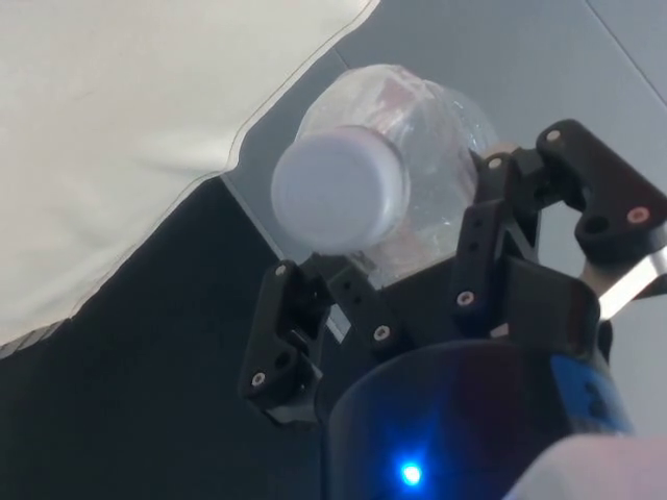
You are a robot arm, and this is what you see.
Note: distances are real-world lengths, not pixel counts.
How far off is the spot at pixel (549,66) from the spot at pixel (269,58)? 70.5 cm
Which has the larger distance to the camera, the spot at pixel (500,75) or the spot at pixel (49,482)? the spot at pixel (500,75)
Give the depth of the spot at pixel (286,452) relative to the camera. 114.1 cm
